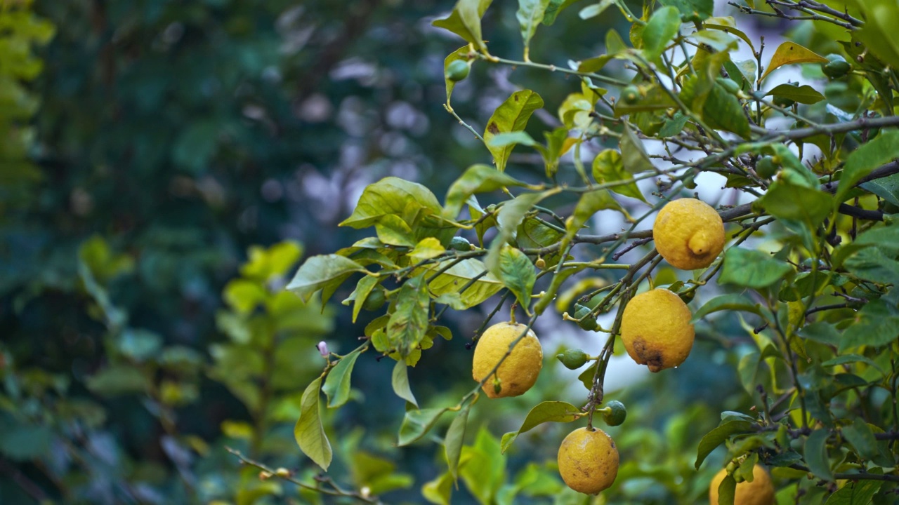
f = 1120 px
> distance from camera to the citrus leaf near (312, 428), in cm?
Close to 110.0 cm.
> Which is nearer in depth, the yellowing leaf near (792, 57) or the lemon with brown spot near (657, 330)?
Going with the lemon with brown spot.
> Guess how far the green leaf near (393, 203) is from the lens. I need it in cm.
Its depth is about 107.6 cm.
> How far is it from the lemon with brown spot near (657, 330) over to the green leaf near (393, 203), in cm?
I get 27.6 cm.
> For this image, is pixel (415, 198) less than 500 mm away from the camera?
No
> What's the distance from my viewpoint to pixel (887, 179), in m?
About 1.106 m.
